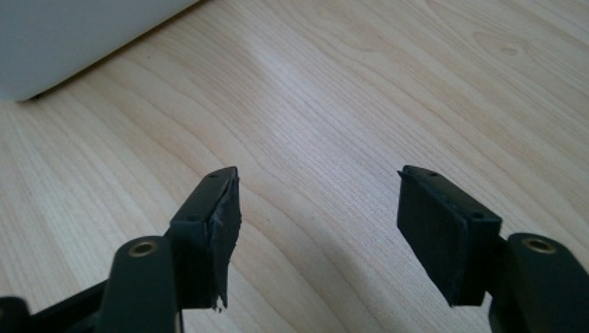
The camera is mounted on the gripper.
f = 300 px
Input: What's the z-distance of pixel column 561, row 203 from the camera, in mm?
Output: ~142 mm
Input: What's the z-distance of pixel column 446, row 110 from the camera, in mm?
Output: ~162 mm
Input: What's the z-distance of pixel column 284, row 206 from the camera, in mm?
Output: ~143 mm
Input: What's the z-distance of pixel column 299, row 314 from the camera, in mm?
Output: ~125 mm
